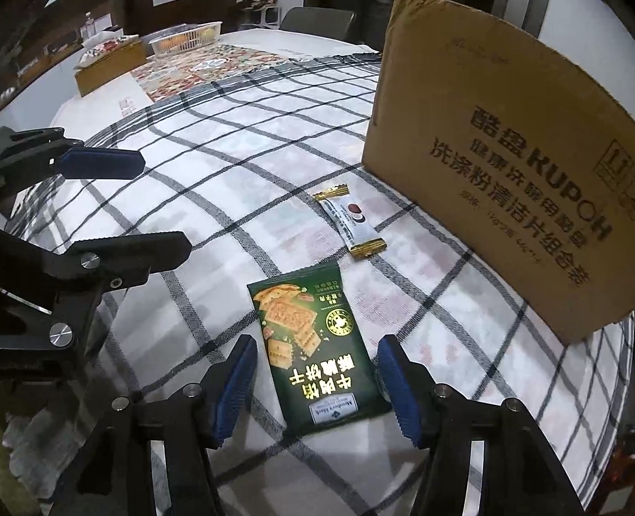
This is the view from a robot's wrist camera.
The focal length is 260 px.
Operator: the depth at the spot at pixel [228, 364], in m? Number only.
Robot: 0.090
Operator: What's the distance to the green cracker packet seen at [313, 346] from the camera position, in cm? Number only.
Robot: 11.8
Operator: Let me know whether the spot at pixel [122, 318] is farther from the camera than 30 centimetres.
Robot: No
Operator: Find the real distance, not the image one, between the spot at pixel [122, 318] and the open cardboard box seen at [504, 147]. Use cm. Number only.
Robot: 24.2
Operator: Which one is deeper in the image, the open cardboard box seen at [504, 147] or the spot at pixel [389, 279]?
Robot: spot at pixel [389, 279]
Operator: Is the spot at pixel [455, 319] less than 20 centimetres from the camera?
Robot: Yes
